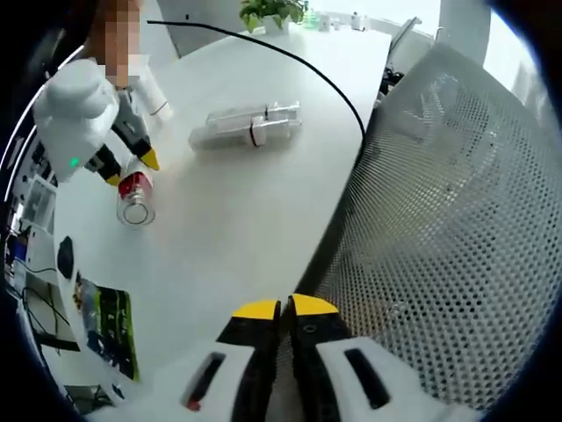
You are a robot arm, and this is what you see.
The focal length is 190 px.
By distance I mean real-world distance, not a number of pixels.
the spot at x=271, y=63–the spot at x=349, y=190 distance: 40.2 cm
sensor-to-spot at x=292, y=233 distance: 15.6 cm
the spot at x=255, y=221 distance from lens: 16.5 cm
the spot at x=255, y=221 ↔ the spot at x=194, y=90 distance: 39.3 cm
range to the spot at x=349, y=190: 17.5 cm
